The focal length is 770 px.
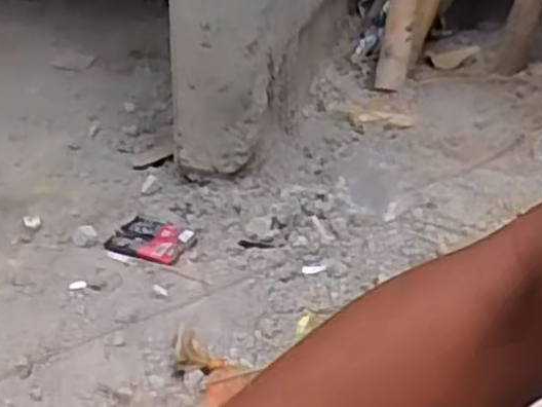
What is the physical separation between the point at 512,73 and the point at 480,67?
9.8cm

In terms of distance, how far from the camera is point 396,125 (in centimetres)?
147.0

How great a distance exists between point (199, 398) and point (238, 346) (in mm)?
92

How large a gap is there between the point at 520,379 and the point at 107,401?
0.487m

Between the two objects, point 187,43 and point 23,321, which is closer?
point 23,321

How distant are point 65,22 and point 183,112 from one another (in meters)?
1.606

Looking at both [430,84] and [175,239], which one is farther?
[430,84]

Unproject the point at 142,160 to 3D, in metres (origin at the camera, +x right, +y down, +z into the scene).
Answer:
(-0.212, -0.070, 1.268)

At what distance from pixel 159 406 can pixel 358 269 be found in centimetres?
33.9

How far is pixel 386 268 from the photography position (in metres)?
0.977

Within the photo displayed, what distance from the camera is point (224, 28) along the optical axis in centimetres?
104.8

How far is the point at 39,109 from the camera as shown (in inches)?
61.92

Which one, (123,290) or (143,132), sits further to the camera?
(143,132)

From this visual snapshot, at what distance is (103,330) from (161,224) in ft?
0.842

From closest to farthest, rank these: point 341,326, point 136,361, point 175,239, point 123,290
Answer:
1. point 341,326
2. point 136,361
3. point 123,290
4. point 175,239

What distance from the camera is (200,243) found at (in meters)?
1.036

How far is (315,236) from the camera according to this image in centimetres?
103.3

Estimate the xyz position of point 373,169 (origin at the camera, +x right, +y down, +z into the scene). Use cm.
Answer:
(16.7, -5.6, 126.5)

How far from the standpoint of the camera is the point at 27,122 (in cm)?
154.1

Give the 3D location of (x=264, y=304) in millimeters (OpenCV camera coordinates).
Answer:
(-8, 116, 886)

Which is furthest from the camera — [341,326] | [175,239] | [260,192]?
[260,192]

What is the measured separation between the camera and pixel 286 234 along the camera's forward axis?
1033 mm

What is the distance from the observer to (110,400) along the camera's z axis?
0.722 metres
